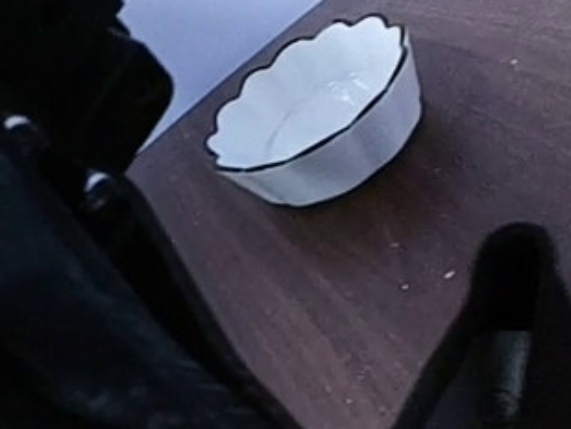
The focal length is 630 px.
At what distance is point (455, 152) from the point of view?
1.064 feet

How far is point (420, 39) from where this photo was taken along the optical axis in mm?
426

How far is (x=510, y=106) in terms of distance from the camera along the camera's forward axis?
32.3cm

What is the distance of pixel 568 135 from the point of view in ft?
0.933

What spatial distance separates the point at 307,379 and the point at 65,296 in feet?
0.759

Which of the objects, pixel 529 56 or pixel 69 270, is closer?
pixel 69 270

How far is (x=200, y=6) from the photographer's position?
58.0cm

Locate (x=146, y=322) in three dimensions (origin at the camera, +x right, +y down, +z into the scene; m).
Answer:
(-0.013, 0.010, 0.058)

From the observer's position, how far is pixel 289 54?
42.3 cm

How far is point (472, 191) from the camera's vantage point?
0.298 metres

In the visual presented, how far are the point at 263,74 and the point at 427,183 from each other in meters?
0.158

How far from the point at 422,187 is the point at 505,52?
0.112m

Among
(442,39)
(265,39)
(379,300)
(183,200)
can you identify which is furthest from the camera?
(265,39)

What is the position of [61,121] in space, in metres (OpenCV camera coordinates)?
(-0.038, -0.017, 0.102)

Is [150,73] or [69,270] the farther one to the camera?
[150,73]

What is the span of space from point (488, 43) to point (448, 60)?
0.029 m

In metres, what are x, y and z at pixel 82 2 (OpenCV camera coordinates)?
(-0.034, -0.037, 0.101)

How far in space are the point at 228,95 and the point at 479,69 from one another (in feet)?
0.834

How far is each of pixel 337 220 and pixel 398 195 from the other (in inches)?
1.45

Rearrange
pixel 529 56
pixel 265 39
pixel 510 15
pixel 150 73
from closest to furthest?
pixel 150 73 < pixel 529 56 < pixel 510 15 < pixel 265 39

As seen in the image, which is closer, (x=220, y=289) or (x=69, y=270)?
(x=69, y=270)

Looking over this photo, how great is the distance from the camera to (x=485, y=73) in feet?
1.171

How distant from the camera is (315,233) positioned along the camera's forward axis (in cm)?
34.3
